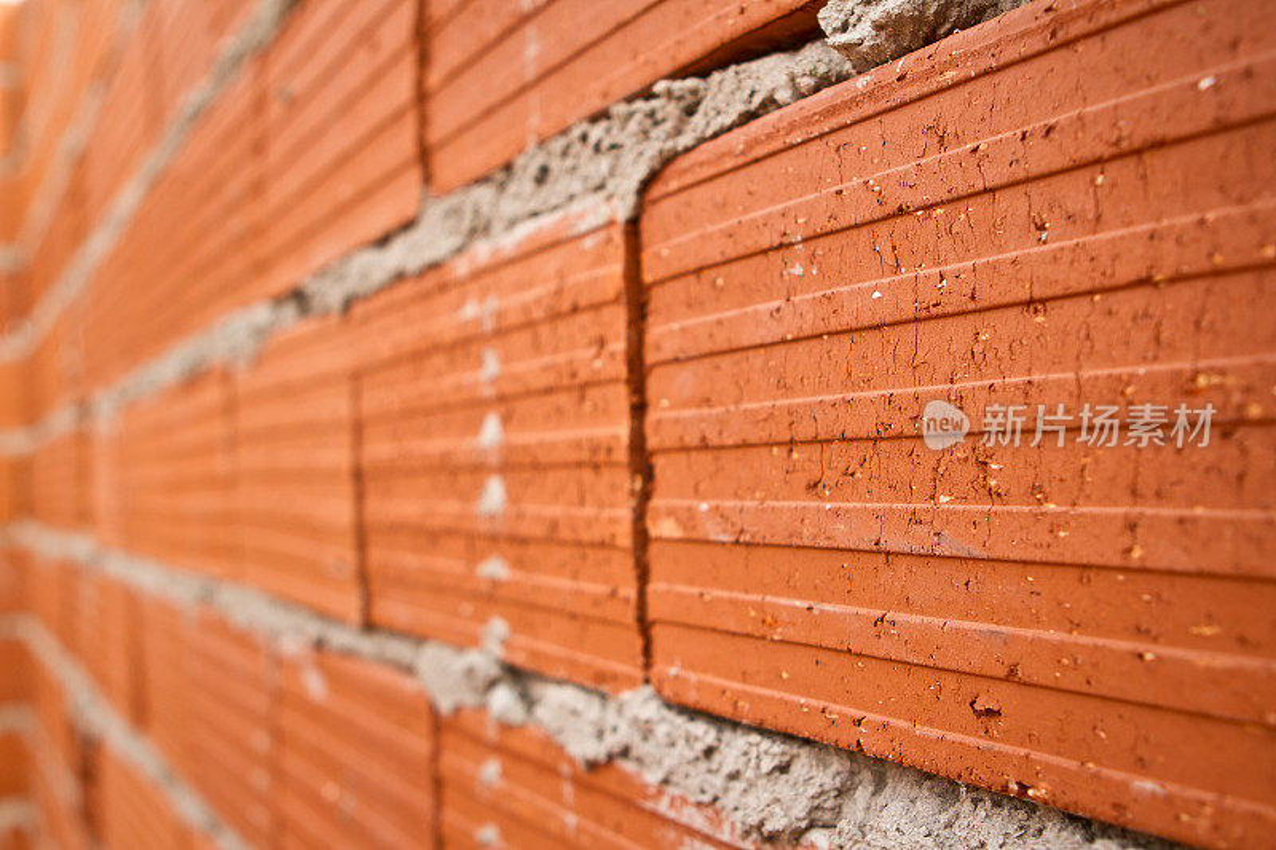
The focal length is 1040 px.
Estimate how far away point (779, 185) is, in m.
0.344
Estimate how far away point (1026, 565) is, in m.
0.287
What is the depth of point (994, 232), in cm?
29.1
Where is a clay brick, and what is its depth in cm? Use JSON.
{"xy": [506, 453], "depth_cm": 47.3}
